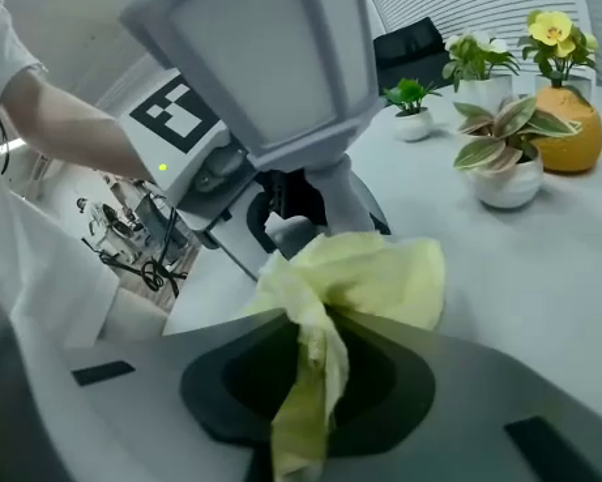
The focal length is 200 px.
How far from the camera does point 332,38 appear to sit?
0.028 meters

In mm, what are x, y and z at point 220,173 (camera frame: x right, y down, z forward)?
(-54, -44, 120)

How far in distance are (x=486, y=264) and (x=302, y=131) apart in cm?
14.1

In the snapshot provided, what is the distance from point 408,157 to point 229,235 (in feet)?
0.817

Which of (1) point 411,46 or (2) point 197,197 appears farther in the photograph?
(1) point 411,46

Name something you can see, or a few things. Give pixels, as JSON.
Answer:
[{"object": "crumpled yellow cloth", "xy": [346, 281]}]

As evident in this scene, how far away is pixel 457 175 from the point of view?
0.164 m

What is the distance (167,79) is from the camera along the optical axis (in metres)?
0.096

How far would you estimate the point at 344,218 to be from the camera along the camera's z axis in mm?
87

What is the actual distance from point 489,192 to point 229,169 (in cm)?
18.5

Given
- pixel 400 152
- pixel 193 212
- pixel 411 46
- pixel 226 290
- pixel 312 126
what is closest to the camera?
pixel 312 126

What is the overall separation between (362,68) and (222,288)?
0.231 metres

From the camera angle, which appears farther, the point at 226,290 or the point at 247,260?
the point at 226,290

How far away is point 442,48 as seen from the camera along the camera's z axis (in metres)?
0.440

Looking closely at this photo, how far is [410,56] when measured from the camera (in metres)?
0.563

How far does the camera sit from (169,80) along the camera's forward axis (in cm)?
9.7

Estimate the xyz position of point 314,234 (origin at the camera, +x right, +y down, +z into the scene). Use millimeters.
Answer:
(13, -6, 200)

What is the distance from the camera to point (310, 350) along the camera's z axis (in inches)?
3.71
